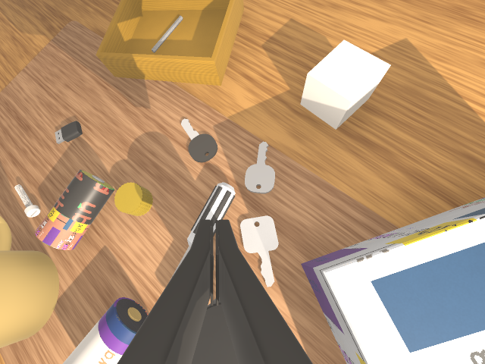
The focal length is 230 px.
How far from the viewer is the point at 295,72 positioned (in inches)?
8.70

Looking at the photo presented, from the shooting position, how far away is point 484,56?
0.682 ft

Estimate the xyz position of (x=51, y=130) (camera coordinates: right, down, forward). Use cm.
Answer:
(-21.5, -5.8, 22.9)

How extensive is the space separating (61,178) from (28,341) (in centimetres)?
14.4

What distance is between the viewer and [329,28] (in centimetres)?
23.1

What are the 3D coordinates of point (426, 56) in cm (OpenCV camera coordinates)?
(14.7, -10.2, 21.3)

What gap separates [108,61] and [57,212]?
0.156m

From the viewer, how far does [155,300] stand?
172 millimetres

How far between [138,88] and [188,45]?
69mm

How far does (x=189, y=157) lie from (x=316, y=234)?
0.122m

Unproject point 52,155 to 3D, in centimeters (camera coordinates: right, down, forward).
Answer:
(-20.4, -2.9, 21.9)

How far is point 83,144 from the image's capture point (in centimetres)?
21.9

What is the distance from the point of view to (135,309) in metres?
0.160

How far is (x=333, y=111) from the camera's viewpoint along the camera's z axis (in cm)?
18.6

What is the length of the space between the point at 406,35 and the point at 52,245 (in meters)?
0.341

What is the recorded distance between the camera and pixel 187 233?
18.5 cm

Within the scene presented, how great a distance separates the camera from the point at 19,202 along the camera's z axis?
207mm
